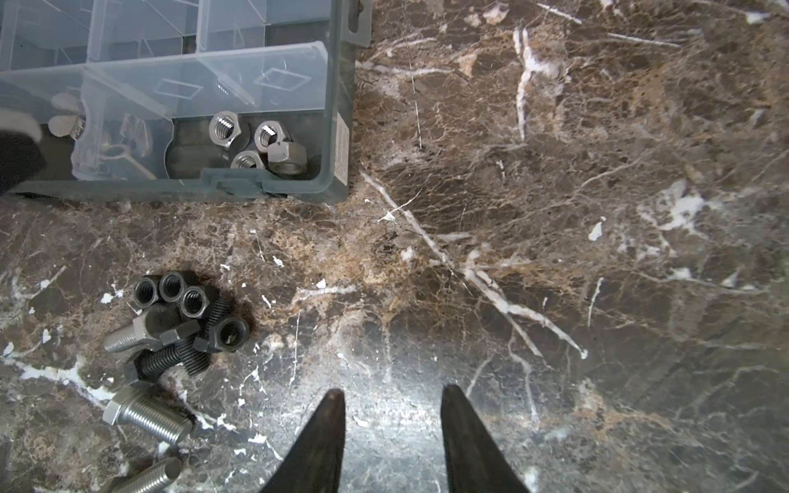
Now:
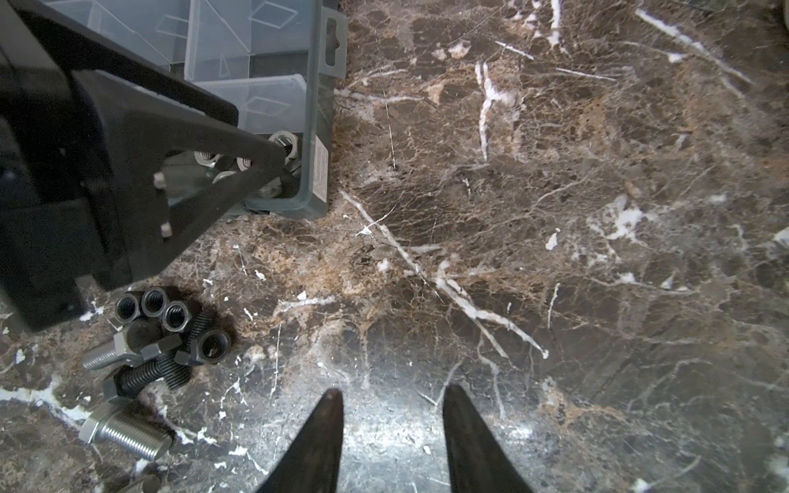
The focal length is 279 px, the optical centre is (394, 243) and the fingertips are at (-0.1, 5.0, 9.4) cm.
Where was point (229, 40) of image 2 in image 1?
[243, 9]
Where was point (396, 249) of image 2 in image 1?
[422, 237]
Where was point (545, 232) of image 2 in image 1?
[588, 221]
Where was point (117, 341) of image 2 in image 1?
[136, 325]
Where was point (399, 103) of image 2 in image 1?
[426, 76]
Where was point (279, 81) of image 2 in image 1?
[298, 49]
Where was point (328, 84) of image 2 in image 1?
[349, 55]
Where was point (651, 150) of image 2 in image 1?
[719, 128]
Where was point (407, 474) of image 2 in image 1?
[430, 471]
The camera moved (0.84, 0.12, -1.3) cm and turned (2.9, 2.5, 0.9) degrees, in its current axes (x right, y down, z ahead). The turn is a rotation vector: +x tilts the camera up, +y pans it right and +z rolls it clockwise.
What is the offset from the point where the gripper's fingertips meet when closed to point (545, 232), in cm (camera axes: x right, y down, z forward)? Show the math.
Same point in image 1: (588, 221)
Lens distortion: small
Without the rotation = (588, 221) rotated by (-2.9, -2.5, -0.9) degrees = (570, 233)
Shift in x = 570 - 545 = 25 px
Pixels from centre = 570 - 394 = 176 px
Depth = (focal length * move right - pixels from centre * move ahead) / shift = (279 * 0.84 - 176 * (-1.3)) / 25 = (234.36 - (-228.8)) / 25 = 463.16 / 25 = 18.5 cm
Right of the camera = (x - centre x) * depth / focal length = (545 - 394) * 18.5 / 279 = 10.0 cm
Down from the camera = (y - centre y) * depth / focal length = (232 - 243) * 18.5 / 279 = -0.7 cm
Offset = (right, down, depth) - fingertips = (10.0, -0.7, 18.5) - (-0.1, 5.0, 9.4) = (10.1, -5.7, 9.1) cm
Would closing now pinch that exact spot? no
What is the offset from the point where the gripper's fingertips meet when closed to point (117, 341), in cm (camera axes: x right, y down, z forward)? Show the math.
Same point in image 1: (136, 325)
Lens distortion: small
Without the rotation = (136, 325) rotated by (-2.9, -2.5, -0.9) degrees = (109, 349)
Shift in x = 109 - 117 = -8 px, too small to triangulate
Depth: about 18.5 cm
Right of the camera: about -18.5 cm
Down from the camera: about 6.1 cm
Offset = (right, down, depth) - fingertips = (-18.5, 6.1, 18.5) - (-0.1, 5.0, 9.4) = (-18.4, 1.1, 9.1) cm
Would closing now pinch that exact spot? no
